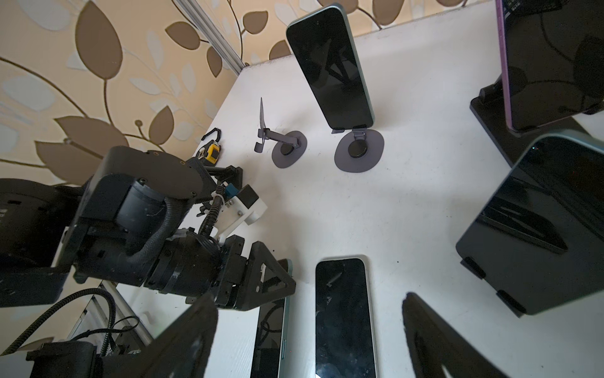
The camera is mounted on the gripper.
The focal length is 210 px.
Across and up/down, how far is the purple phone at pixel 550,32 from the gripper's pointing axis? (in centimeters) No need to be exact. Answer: right: 21 / up: 11
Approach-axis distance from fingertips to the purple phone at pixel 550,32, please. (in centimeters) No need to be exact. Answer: 15
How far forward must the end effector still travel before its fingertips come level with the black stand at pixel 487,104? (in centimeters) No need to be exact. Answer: 23
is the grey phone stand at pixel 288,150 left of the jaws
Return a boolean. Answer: true
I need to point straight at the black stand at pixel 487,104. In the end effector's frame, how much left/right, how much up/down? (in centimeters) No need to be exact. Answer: right: 24 / up: 5
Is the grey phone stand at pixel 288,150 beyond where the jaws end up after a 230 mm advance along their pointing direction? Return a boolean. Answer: true
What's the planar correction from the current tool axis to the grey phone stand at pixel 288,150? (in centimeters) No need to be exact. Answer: left: 4 / down: 5
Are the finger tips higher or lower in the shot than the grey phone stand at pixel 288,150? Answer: lower
